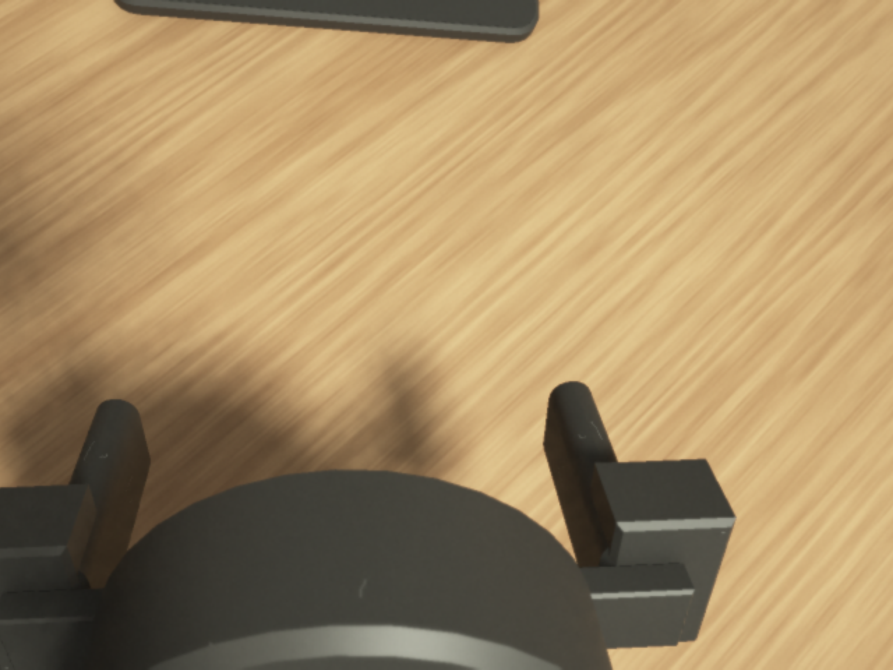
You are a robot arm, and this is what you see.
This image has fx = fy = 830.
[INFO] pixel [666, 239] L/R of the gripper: right
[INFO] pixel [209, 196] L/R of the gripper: left
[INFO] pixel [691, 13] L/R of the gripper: right
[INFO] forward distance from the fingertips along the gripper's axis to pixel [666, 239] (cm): 12.7
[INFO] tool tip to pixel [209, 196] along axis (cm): 12.5
